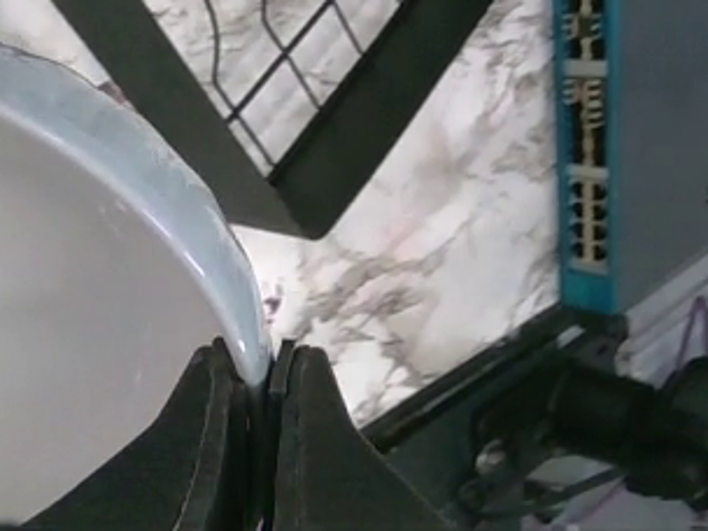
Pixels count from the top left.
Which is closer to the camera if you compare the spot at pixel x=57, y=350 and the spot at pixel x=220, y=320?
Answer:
The spot at pixel x=220, y=320.
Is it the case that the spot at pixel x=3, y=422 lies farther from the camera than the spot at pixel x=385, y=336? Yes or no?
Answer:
No.
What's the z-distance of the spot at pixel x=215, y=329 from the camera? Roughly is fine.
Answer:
15 cm.
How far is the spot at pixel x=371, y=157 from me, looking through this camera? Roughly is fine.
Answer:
37 cm.
